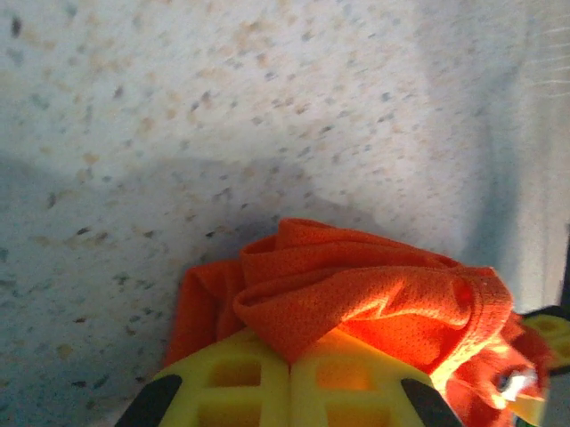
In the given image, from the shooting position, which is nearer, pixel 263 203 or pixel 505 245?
pixel 263 203

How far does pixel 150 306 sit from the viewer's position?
0.273 ft

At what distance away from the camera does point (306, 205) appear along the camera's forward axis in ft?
0.380

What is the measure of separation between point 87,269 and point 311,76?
0.270ft

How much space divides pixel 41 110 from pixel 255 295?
0.055 metres

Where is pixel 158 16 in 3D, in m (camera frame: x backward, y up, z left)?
(-0.075, 0.043, 0.028)

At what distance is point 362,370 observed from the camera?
0.226 ft

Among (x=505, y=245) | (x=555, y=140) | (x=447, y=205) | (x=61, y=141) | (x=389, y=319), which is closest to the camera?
(x=61, y=141)

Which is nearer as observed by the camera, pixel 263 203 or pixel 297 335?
pixel 297 335

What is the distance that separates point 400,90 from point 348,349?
114mm

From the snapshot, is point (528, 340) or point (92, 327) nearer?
point (92, 327)

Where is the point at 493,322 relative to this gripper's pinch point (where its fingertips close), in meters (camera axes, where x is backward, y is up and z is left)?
(0.000, 0.004, -0.056)

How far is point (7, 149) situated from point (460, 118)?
201 millimetres

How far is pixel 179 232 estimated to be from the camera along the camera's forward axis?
0.086m

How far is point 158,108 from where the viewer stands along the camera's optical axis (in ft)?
0.254

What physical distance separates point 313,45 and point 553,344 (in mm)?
221

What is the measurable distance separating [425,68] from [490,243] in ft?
0.553

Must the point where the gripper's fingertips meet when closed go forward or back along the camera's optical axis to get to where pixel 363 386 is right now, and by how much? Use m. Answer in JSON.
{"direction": "back", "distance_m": 0.024}

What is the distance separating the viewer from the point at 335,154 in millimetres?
122

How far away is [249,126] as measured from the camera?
95 millimetres

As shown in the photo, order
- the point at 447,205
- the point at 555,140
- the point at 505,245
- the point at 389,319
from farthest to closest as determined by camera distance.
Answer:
the point at 555,140
the point at 505,245
the point at 447,205
the point at 389,319

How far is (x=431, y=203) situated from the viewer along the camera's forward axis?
182 millimetres

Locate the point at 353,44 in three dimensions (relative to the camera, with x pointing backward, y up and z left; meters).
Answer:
(-0.120, 0.059, -0.024)

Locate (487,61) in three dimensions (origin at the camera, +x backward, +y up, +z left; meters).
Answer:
(-0.209, 0.092, -0.123)

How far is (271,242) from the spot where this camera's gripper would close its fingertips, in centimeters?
2.7

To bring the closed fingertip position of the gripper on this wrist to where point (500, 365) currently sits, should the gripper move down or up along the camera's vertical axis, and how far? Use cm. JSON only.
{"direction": "down", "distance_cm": 2.9}

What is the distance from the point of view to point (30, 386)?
6.8cm
